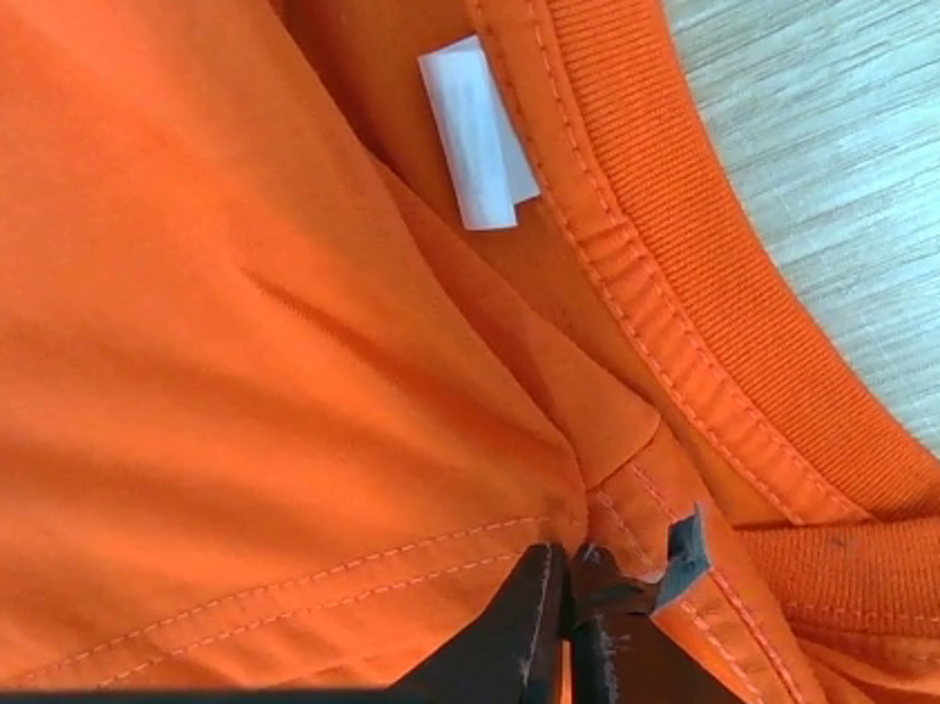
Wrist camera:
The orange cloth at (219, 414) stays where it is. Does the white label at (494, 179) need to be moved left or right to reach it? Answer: Left.
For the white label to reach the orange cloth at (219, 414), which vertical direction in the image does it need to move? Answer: Down.
